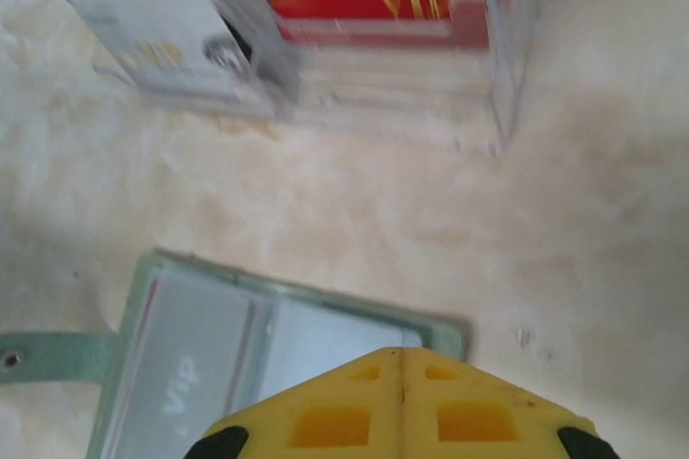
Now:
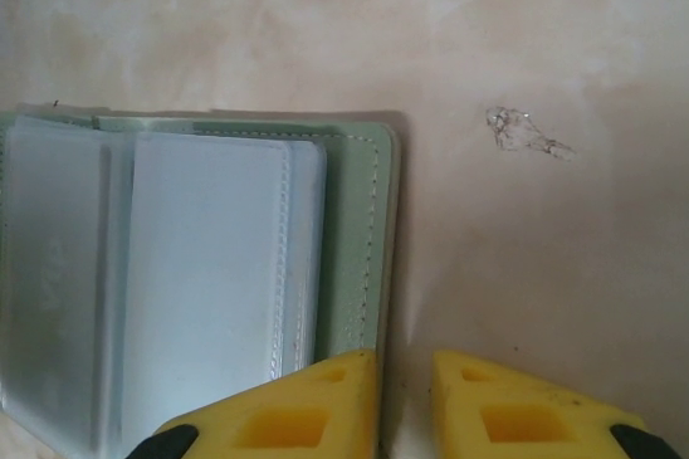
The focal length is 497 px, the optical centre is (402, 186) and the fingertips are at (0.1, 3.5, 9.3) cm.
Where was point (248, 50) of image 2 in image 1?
[365, 258]
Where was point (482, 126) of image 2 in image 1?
[513, 337]
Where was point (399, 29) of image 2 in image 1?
[468, 272]
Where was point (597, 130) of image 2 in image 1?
[575, 351]
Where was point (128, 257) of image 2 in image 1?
[260, 383]
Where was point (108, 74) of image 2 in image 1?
[246, 245]
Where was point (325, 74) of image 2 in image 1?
[418, 286]
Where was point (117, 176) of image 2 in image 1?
[258, 324]
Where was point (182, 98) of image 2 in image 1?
[308, 275]
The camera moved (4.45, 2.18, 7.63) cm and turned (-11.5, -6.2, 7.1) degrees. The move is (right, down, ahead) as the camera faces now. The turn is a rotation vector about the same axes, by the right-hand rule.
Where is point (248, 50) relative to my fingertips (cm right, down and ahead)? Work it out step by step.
In image 1: (365, 258)
Lens distortion: small
With the camera's turn undone = (365, 258) rotated by (11.5, 6.2, -7.1) degrees = (422, 158)
Shift in x = 422 - 248 = 174 px
Pixels from centre = 422 - 402 = 20 px
Depth = (focal length · move right - pixels from centre · move ahead) / shift = (497 · 4.45 - 20 · 7.63) / 174 = (2211.65 - 152.6) / 174 = 2059.05 / 174 = 11.8 cm
Right of the camera = (x - centre x) · depth / focal length = (248 - 402) · 11.8 / 497 = -3.7 cm
Down from the camera = (y - centre y) · depth / focal length = (50 - 186) · 11.8 / 497 = -3.2 cm
Offset = (right, down, depth) - fingertips = (-3.7, -3.2, 11.8) - (0.1, 3.5, 9.3) = (-3.8, -6.7, 2.5) cm
Is that point where the fingertips would close? no
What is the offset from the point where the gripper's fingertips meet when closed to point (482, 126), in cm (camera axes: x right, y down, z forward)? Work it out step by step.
In image 1: (513, 337)
Lens distortion: small
With the camera's turn undone = (513, 337) rotated by (11.5, 6.2, -7.1) degrees = (578, 218)
Shift in x = 578 - 482 = 96 px
Pixels from centre = 578 - 402 = 176 px
Depth = (focal length · move right - pixels from centre · move ahead) / shift = (497 · 4.45 - 176 · 7.63) / 96 = (2211.65 - 1342.88) / 96 = 868.77 / 96 = 9.0 cm
Right of the camera = (x - centre x) · depth / focal length = (482 - 402) · 9.0 / 497 = 1.4 cm
Down from the camera = (y - centre y) · depth / focal length = (126 - 186) · 9.0 / 497 = -1.1 cm
Offset = (right, down, depth) - fingertips = (1.4, -1.1, 9.0) - (0.1, 3.5, 9.3) = (1.3, -4.6, -0.3) cm
Is that point where the fingertips would close? no
